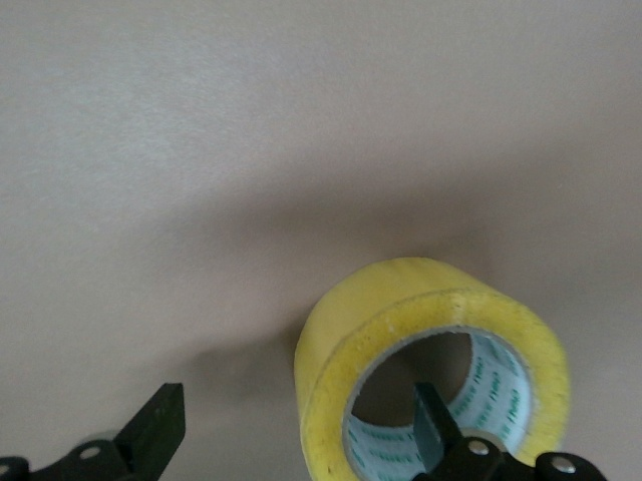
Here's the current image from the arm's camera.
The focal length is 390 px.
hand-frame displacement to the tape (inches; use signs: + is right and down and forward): 1.4, -1.8, -1.1
